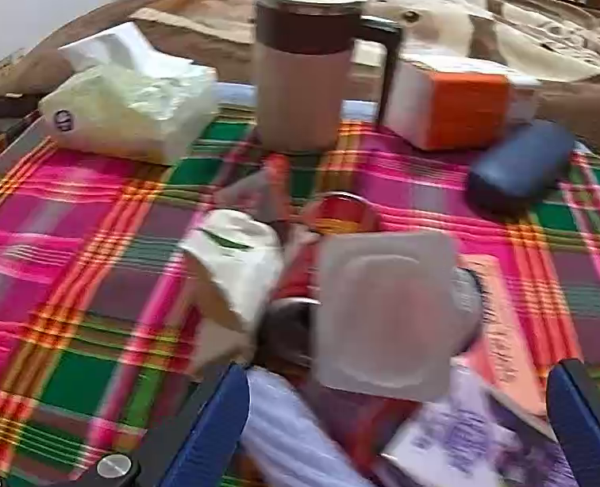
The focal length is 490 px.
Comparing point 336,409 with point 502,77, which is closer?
point 336,409

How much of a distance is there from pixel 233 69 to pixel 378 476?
0.625 metres

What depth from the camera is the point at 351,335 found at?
0.192m

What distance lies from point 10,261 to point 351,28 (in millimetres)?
291

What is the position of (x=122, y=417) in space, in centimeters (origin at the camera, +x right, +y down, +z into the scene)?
(-8.8, 8.2, 21.5)

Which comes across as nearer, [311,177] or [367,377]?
[367,377]

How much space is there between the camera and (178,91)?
0.372 metres

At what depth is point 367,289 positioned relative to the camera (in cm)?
19.0

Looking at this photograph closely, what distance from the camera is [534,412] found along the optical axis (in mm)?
200

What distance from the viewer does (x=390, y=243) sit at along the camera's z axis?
0.601 ft

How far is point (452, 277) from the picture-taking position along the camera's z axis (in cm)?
16.3

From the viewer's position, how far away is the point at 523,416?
0.165m

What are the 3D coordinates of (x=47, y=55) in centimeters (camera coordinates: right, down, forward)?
(-43.3, -29.8, 68.9)

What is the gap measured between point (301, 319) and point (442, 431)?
0.078 m

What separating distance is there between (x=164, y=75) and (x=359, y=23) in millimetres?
163

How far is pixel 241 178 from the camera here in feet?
1.216

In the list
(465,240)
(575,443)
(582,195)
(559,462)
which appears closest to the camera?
(575,443)
